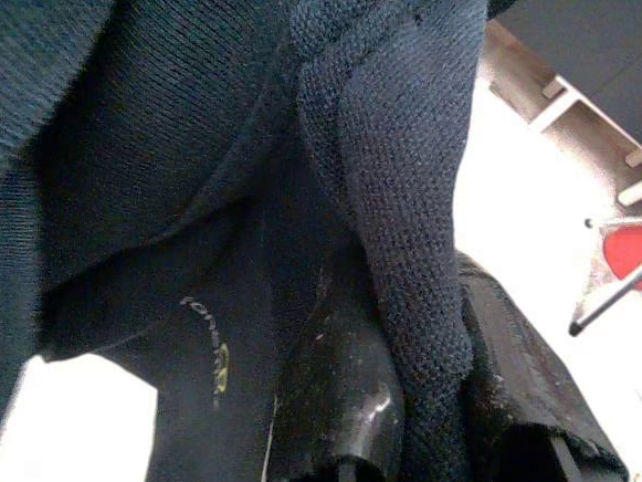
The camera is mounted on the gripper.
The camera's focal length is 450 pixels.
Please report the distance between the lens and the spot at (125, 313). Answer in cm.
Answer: Estimated at 14.8 centimeters.
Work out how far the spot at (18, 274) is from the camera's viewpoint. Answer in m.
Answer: It's roughly 0.085 meters from the lens.
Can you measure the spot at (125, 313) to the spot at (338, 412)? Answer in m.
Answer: I get 0.116 meters.
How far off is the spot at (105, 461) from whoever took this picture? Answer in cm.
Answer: Close to 62.1 centimeters.
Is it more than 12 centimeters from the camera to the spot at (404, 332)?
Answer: No
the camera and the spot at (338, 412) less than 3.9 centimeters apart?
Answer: No
